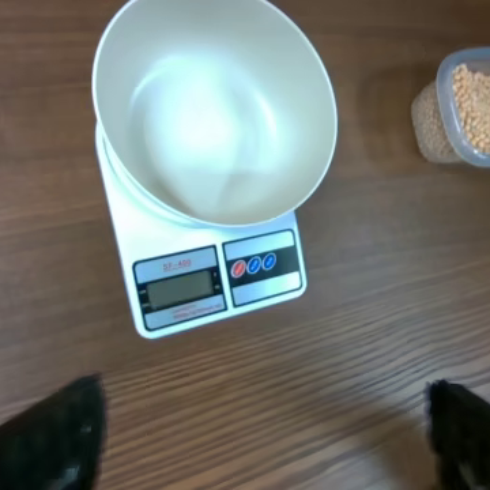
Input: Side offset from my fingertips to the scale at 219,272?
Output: 0.047 meters left
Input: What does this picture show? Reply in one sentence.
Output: A white bowl sits on a white digital kitchen scale on a brown wooden surface, with a clear container of small beige grains or beans off to the right and dark gripper fingers at the bottom corners.
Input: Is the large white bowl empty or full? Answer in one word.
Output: Empty
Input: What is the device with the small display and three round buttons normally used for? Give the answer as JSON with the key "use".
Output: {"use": "weighing food or ingredients"}
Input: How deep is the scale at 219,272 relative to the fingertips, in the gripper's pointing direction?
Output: 0.246 meters
